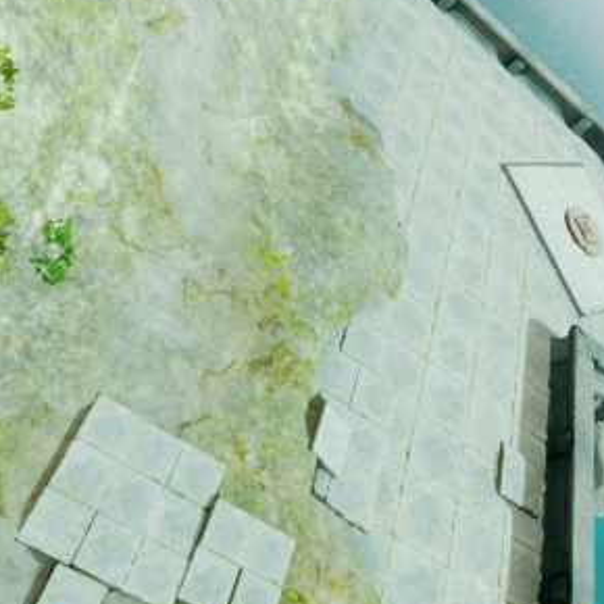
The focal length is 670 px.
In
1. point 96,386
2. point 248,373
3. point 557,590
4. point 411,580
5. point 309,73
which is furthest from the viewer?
point 309,73

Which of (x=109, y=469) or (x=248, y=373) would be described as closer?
(x=109, y=469)

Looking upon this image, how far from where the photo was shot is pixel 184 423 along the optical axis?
36.2 ft

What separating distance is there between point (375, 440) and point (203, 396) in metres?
4.25

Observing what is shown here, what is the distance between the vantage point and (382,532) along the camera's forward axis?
13110mm

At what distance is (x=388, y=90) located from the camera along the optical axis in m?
20.3

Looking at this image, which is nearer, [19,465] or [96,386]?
[19,465]

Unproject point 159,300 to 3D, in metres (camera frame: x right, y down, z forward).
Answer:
(-2.52, -0.01, 11.76)

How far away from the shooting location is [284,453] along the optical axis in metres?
11.9

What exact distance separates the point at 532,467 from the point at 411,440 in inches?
149

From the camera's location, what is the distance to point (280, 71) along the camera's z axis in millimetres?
16640

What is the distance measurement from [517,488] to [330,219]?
769cm

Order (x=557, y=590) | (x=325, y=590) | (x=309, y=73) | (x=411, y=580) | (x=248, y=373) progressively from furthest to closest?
1. (x=309, y=73)
2. (x=557, y=590)
3. (x=411, y=580)
4. (x=248, y=373)
5. (x=325, y=590)

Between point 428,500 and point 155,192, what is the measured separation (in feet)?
27.7

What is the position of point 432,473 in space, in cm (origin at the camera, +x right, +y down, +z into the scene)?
(284, 375, 1454)

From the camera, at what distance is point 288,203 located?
1484cm

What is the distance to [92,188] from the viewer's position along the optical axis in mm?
11471

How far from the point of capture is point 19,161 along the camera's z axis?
415 inches

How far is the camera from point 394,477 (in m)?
13.9

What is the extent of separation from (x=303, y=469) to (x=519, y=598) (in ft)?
20.6

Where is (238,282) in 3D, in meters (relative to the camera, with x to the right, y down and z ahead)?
(-1.24, -0.38, 13.00)

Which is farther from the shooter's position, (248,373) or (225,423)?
(248,373)

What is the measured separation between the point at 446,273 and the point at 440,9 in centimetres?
1231
